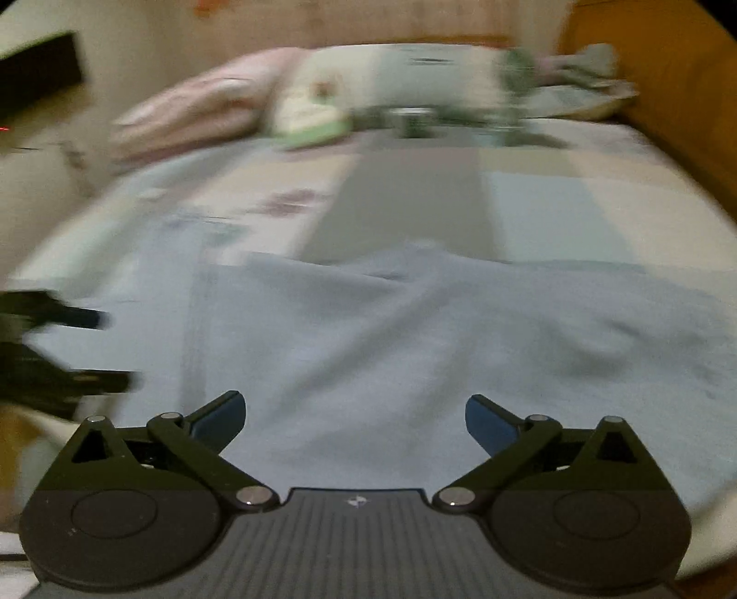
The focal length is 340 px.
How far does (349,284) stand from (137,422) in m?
0.24

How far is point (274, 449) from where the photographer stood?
0.22 m

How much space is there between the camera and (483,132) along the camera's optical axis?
2.040ft

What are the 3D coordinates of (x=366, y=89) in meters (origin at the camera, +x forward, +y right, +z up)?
(0.710, 0.020, 0.558)

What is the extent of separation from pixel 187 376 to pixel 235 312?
0.281 feet

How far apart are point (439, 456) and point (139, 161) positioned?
5.340 ft

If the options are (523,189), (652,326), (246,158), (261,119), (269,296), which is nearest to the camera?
(652,326)

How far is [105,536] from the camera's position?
0.115ft

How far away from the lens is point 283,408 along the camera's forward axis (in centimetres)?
24.5

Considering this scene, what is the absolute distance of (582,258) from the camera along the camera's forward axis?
0.30m

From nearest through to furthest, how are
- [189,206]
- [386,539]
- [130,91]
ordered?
[386,539], [189,206], [130,91]

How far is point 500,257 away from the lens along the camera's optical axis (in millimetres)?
325

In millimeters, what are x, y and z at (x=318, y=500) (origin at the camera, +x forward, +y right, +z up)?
(56, -7, -34)

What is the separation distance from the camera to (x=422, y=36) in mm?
1740

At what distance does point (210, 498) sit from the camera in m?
0.05

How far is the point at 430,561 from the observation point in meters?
0.04

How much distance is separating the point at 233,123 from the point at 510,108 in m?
0.87

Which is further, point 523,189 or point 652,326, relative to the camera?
point 523,189

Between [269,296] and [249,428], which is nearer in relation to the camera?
[249,428]

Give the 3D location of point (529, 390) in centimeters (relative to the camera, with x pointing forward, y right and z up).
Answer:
(21.1, 11.8, -5.1)

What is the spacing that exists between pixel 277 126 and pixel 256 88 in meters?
0.20

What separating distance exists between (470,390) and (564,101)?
3.040 ft
